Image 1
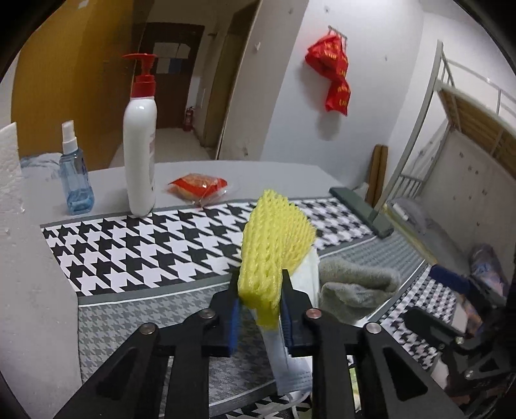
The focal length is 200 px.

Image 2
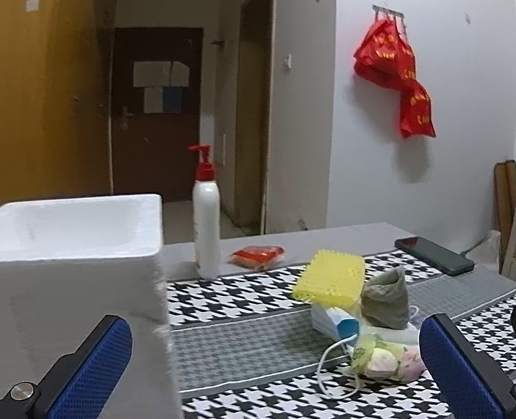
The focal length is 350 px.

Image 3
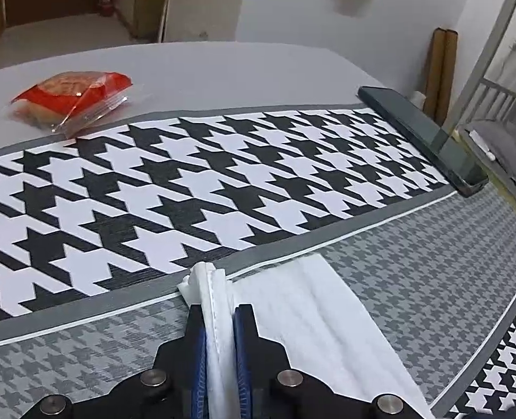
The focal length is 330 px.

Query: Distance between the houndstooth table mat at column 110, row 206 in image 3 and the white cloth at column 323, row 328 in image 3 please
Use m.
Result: ~0.121 meters
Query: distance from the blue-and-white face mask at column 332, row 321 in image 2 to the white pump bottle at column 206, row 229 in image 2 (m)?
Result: ~0.243 meters
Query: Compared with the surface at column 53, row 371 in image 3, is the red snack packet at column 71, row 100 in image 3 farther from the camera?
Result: Yep
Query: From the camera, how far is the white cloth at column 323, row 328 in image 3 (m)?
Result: ~0.139 meters
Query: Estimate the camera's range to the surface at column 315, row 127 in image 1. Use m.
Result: ~1.348 meters
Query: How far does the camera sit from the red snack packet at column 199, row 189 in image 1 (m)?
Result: ~0.271 meters
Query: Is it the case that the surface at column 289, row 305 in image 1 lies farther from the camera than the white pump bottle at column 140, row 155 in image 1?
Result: Nope
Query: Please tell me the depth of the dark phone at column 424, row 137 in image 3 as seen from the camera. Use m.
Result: ~0.293 meters
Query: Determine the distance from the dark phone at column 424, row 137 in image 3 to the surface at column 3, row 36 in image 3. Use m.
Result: ~3.502 meters
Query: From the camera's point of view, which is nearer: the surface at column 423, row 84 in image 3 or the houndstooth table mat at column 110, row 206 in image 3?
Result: The houndstooth table mat at column 110, row 206 in image 3
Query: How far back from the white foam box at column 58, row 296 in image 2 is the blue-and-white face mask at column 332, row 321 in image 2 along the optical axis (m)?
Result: ~0.139 meters
